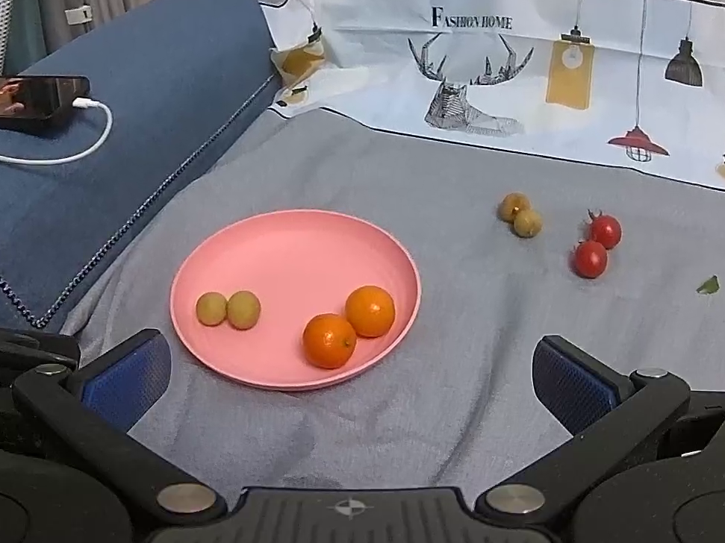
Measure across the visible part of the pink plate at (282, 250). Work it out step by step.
Actual span: about 20.0 cm
Edges: (169, 300), (420, 300)
Apparent span = 420 - 169 = 251 px
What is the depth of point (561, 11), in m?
0.697
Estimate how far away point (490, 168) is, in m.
0.619
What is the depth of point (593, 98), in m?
0.706
